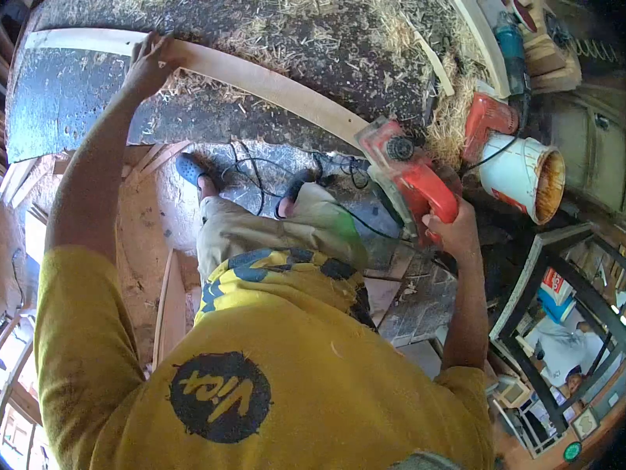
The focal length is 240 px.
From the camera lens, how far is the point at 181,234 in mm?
1214

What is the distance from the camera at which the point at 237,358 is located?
16.6 cm

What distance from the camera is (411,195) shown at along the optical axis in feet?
1.16

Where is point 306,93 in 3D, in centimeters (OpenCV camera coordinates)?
(-0.8, -24.5, 36.5)

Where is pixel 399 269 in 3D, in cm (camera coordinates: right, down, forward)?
(60.9, 24.1, 159.6)

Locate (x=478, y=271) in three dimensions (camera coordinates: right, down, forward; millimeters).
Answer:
(267, 58, 316)

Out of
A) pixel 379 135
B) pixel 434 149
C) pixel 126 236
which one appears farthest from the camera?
pixel 126 236

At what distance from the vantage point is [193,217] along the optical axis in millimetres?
1185

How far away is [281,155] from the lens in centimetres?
111.8

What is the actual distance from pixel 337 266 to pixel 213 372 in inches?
14.91

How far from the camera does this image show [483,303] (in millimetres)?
316

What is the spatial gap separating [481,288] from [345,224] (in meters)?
0.37

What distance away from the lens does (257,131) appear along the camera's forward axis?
40.7 centimetres

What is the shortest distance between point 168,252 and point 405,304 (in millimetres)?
1774

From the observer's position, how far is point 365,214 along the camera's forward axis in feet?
4.21

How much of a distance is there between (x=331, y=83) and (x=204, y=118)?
0.24 meters

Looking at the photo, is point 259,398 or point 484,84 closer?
point 259,398

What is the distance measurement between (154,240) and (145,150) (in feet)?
1.78

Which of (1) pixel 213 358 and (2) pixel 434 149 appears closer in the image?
(1) pixel 213 358

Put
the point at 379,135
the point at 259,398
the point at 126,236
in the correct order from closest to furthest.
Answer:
the point at 259,398 → the point at 379,135 → the point at 126,236

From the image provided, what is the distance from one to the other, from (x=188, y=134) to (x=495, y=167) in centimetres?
67.1

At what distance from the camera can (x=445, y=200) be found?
30.6 cm

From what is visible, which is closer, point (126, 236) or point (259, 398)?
point (259, 398)
